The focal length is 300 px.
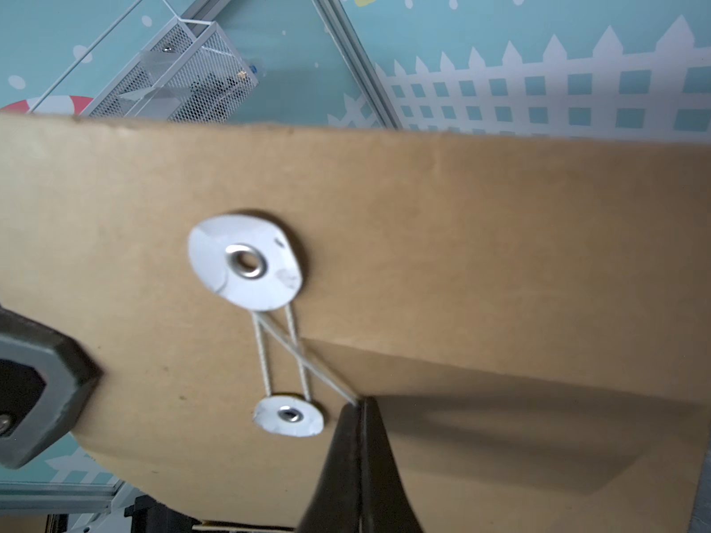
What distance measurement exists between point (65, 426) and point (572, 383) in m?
0.181

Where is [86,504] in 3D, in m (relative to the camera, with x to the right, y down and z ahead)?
(-0.565, 0.467, 0.647)

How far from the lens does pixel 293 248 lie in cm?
6.0

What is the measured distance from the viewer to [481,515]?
0.443 feet

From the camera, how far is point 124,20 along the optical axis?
0.424m

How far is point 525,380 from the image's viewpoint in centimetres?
7.3

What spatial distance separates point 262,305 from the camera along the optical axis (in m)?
0.067

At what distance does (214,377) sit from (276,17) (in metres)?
0.645

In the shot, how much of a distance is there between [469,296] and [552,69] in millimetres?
512

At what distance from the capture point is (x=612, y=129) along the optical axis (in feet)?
1.385

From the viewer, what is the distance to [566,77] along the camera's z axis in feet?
1.340

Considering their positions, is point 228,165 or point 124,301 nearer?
point 228,165

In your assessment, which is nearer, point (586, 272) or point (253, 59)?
point (586, 272)

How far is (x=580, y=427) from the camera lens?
0.083 meters

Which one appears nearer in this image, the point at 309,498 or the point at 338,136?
the point at 338,136

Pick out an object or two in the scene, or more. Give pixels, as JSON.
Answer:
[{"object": "white string", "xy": [298, 350]}]

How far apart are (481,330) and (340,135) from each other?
4.8cm

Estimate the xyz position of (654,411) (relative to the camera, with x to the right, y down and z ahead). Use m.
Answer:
(0.074, 0.033, 0.073)
